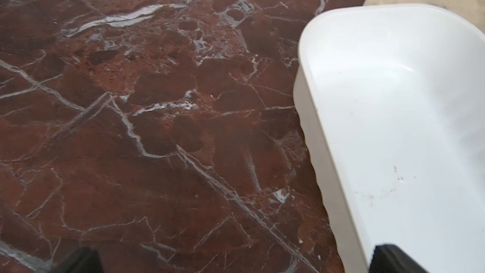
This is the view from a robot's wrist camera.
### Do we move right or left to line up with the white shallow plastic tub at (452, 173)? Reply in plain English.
Right, that's it.

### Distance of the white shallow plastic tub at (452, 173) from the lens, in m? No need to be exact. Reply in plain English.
It's about 0.24 metres away.

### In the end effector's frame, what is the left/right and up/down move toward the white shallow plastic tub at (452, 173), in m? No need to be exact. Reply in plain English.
Move 0.18 metres to the right and 0.07 metres down.

